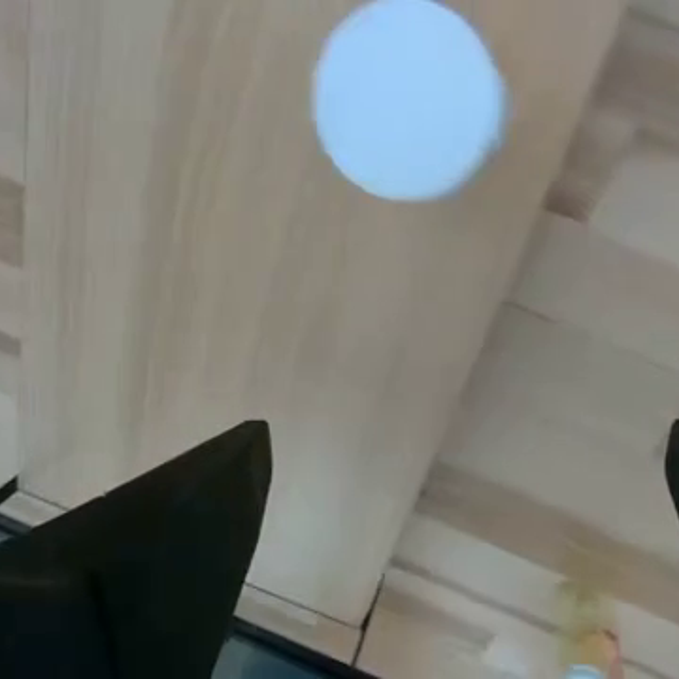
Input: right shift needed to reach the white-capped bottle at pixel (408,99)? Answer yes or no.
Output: No.
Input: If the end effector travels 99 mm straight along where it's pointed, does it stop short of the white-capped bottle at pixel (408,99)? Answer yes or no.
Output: No.
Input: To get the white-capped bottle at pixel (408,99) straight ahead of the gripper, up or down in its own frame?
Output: Up.
